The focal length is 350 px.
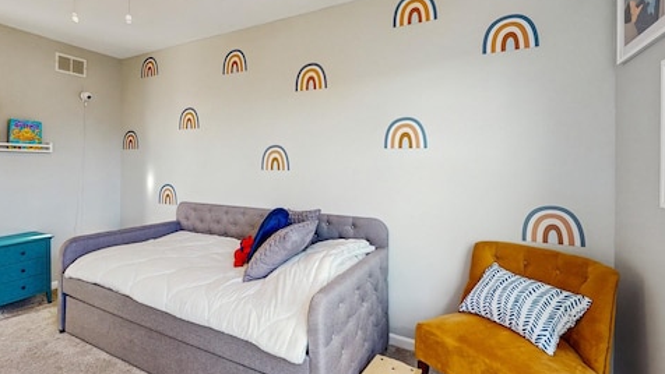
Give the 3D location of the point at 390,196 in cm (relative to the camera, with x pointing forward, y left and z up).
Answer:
(257, -39, -6)

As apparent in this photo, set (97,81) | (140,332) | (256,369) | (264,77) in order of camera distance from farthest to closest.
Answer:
(97,81) → (264,77) → (140,332) → (256,369)

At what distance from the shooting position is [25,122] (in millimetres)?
2868

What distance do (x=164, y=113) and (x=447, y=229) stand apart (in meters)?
3.03

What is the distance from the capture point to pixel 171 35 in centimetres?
313

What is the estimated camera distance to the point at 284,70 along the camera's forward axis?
2895 millimetres

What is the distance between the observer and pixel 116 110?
3.77 meters

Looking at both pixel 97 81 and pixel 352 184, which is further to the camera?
pixel 97 81

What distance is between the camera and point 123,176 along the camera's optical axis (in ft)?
12.7

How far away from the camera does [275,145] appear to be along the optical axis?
2967 millimetres

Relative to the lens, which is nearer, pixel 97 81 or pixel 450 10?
pixel 450 10

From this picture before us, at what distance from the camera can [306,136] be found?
2831 mm

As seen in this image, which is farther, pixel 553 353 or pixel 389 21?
pixel 389 21

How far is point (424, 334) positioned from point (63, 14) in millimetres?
3557

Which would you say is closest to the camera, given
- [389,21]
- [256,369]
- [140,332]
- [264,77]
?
[256,369]

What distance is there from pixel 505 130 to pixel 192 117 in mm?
2765

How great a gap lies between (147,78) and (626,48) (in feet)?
13.1

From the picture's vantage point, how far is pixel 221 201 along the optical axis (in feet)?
10.7

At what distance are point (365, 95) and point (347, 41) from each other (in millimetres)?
461

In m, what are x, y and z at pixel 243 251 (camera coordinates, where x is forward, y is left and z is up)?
(2.40, 0.63, -0.45)

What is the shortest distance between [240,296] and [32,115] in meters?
2.95

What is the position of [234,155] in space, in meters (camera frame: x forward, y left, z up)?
(3.19, 0.95, 0.30)

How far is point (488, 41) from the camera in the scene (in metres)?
2.25
